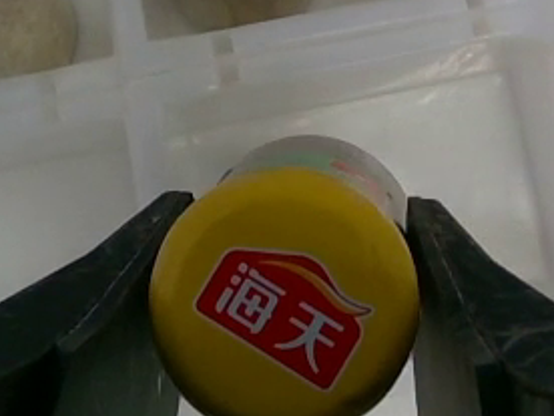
For this photo, is the spot at pixel x=376, y=201 or the spot at pixel x=91, y=19 closer to the camera? the spot at pixel x=376, y=201
For this photo, is the slim yellow-capped sauce bottle at x=286, y=286 or the spot at pixel x=157, y=113 closer to the camera? the slim yellow-capped sauce bottle at x=286, y=286
For this photo, is the spot at pixel x=348, y=39 or the spot at pixel x=83, y=308 closer to the camera? the spot at pixel x=83, y=308
how far away is the spot at pixel x=440, y=342 from the camera in this shot
Measure in cm. approx. 9.8 centimeters
What's the z-distance of the spot at pixel x=237, y=338 from the camera (cm)? approx. 10.3 centimeters
